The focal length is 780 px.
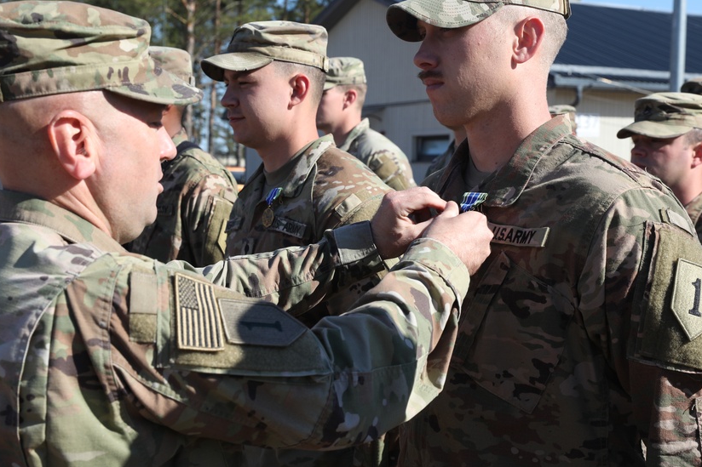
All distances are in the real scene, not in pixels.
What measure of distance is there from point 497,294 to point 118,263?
48.3 inches

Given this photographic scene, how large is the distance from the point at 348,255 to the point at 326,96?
551 centimetres

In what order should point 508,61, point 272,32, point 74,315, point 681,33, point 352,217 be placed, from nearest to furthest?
point 74,315, point 508,61, point 352,217, point 272,32, point 681,33

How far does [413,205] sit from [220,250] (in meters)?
2.63

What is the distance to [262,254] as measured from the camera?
290 centimetres

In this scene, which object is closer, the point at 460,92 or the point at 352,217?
the point at 460,92

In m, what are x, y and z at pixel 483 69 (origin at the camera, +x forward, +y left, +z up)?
(2.65, -0.45, 0.56)

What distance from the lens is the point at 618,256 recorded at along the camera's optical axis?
2.25m

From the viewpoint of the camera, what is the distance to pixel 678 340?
215cm

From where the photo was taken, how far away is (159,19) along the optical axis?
104 ft

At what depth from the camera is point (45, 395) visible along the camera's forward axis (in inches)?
66.3

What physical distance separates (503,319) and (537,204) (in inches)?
14.8

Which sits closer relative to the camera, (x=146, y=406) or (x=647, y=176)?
(x=146, y=406)

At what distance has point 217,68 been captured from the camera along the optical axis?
165 inches

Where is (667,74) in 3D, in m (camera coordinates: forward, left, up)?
(17.11, -6.94, 3.49)

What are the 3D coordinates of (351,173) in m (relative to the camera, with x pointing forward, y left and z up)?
(3.69, 0.00, 0.29)

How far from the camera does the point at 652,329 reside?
2.17 meters

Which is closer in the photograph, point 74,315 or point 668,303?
point 74,315

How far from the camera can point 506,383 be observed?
2.44 m

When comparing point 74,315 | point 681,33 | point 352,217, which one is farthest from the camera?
point 681,33

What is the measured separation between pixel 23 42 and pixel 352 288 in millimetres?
1848

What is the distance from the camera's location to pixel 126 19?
1.95 metres

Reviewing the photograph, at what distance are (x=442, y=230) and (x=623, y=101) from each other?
52.0ft
